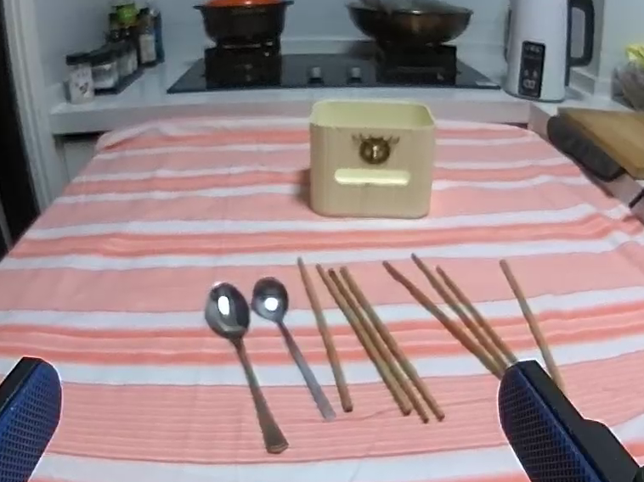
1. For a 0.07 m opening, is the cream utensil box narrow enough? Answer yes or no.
No.
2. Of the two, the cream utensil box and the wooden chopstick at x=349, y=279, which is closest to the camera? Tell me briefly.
Should be the wooden chopstick.
